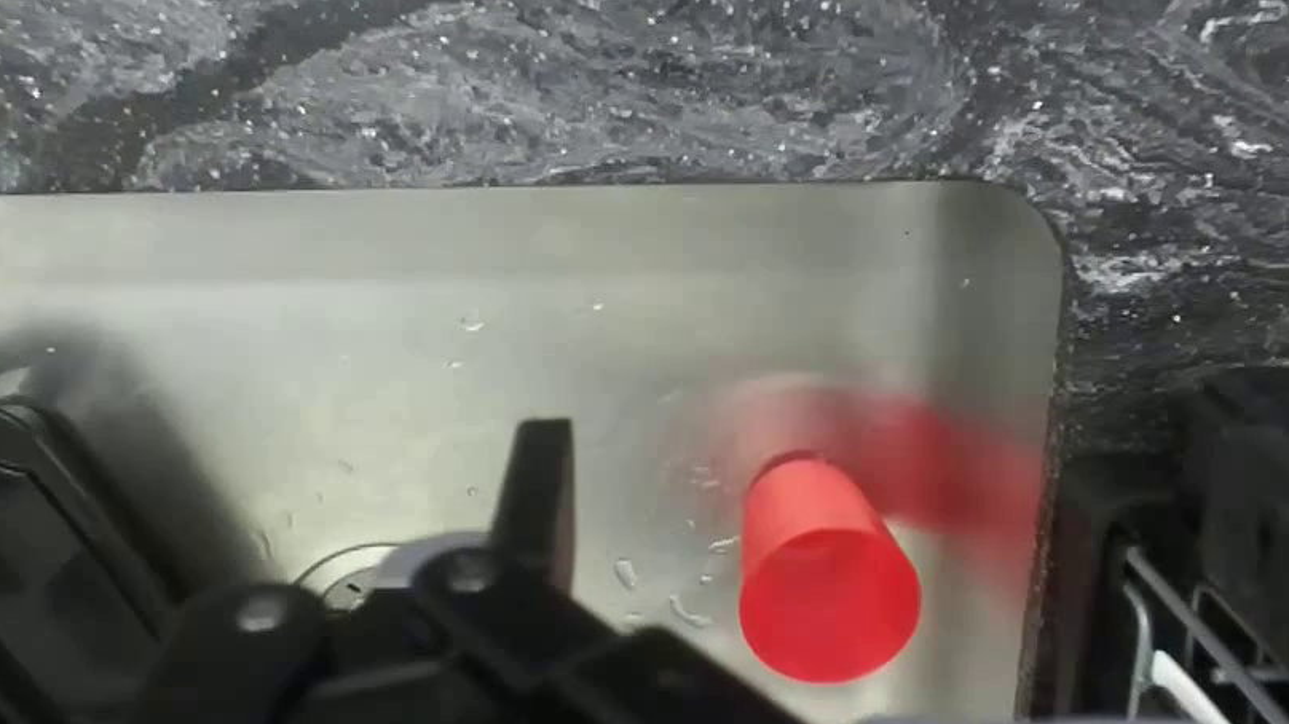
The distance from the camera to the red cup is 48cm.
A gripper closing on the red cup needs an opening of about 7cm.
